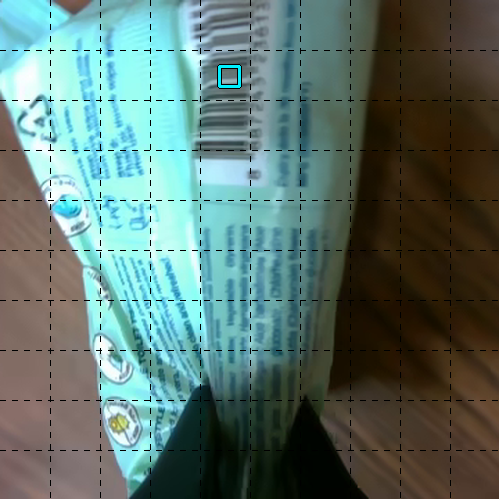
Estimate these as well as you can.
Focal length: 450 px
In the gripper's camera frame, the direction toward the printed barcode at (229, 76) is up.
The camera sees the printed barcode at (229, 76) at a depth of 6cm.
